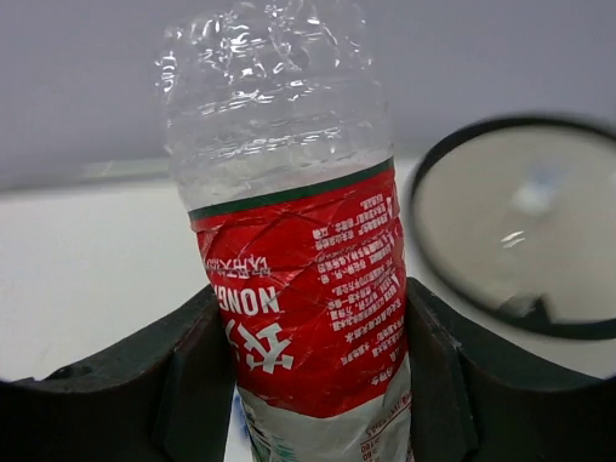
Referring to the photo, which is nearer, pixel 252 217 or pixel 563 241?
pixel 252 217

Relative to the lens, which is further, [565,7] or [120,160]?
[120,160]

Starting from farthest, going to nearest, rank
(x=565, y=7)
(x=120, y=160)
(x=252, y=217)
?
1. (x=120, y=160)
2. (x=565, y=7)
3. (x=252, y=217)

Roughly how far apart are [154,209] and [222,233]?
676 millimetres

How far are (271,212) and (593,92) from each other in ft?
2.273

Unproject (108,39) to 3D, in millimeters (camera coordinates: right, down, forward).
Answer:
(-262, -252, 622)

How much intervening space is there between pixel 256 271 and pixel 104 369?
3.7 cm

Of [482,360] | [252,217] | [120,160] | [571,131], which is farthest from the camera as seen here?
[120,160]

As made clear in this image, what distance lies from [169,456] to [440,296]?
0.860 feet

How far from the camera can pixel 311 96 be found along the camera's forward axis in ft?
0.352

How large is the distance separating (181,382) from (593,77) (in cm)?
70.9

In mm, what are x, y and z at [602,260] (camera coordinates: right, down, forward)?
(233, 23, 371)

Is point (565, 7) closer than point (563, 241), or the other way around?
point (563, 241)

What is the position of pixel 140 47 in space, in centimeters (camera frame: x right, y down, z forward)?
(-22.3, -24.3, 62.9)

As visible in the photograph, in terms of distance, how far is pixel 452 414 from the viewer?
0.072 metres

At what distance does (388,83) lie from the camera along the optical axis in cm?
64.5

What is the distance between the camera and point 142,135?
744mm

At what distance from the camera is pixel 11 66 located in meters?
0.660

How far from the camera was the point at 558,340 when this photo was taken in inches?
11.11

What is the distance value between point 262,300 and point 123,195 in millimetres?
737

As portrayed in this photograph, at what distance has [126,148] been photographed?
0.769m

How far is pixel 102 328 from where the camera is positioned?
621 mm

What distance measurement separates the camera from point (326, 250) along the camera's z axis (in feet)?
0.341
